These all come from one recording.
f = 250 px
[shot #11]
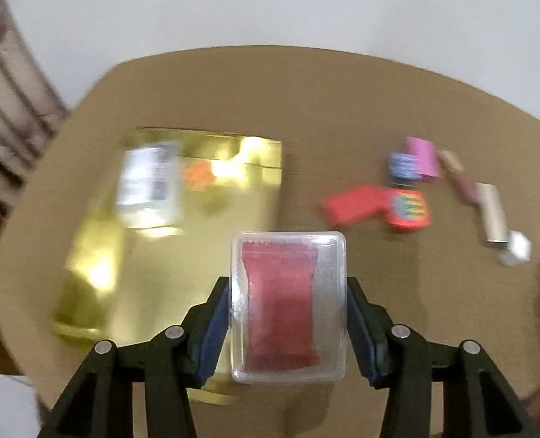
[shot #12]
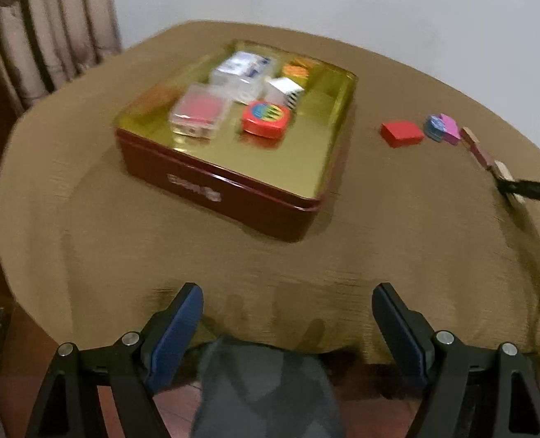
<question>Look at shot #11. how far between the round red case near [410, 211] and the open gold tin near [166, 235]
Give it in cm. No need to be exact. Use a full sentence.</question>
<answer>Taking depth into account, the round red case near [410, 211] and the open gold tin near [166, 235] are 26cm apart.</answer>
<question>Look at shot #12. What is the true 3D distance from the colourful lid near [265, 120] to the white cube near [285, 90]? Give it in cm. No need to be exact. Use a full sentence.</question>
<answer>A string stretched from the colourful lid near [265, 120] to the white cube near [285, 90] would measure 5cm.</answer>
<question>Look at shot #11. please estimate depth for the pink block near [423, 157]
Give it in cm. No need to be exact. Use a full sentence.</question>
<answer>The range from the camera to the pink block near [423, 157] is 27cm.</answer>
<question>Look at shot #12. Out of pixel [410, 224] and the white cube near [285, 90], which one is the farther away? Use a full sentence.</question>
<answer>Of pixel [410, 224] and the white cube near [285, 90], the one farther from the camera is the white cube near [285, 90].</answer>
